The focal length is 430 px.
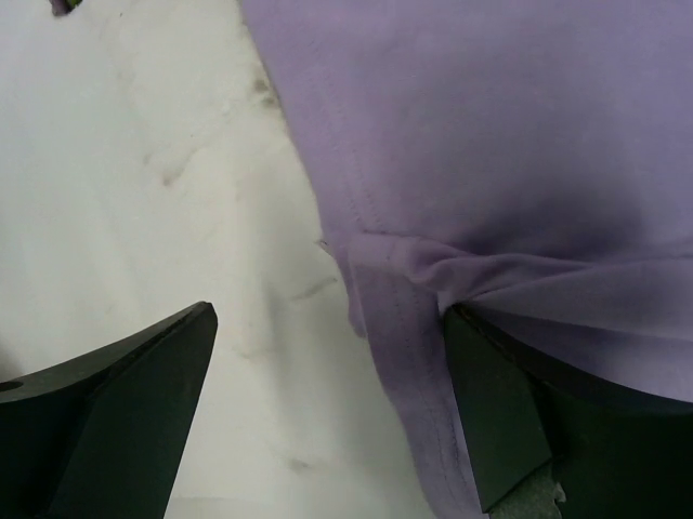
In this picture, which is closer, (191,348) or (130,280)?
(191,348)

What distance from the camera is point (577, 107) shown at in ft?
0.36

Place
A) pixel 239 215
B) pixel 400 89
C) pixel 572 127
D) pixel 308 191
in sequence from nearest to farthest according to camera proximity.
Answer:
pixel 572 127 → pixel 400 89 → pixel 308 191 → pixel 239 215

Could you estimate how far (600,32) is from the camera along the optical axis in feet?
0.34

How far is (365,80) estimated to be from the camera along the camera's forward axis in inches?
5.47

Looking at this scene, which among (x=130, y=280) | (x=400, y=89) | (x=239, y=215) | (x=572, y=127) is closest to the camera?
(x=572, y=127)

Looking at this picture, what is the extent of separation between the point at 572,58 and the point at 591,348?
8.1 cm

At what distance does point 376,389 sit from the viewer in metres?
0.17

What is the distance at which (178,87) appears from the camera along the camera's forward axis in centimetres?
18.6

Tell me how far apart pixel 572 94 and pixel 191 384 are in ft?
0.44

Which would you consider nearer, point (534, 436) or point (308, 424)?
point (534, 436)

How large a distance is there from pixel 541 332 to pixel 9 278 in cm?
42.1

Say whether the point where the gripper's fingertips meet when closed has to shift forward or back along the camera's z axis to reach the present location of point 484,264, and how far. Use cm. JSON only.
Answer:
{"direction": "back", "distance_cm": 2.0}

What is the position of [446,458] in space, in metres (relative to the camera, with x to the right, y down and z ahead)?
(0.039, 0.075, 0.164)

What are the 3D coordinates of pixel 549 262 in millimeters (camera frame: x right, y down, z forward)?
(58, -1, 121)

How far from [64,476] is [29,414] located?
0.01 metres

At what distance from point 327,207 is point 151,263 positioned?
0.430 ft

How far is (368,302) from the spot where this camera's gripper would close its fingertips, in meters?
0.02

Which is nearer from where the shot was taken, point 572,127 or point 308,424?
point 572,127

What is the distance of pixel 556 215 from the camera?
118 millimetres

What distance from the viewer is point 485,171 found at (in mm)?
125

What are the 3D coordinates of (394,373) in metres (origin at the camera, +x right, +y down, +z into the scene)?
(0.019, 0.042, 0.165)

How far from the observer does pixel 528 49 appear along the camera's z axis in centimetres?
11.1

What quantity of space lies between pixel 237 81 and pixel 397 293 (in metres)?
0.10

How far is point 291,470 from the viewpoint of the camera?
22.1 centimetres

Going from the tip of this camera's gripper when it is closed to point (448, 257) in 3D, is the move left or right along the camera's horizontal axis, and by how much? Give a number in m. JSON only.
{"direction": "right", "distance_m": 0.039}

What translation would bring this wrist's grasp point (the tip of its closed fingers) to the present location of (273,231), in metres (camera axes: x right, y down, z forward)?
(-0.025, -0.031, 0.030)
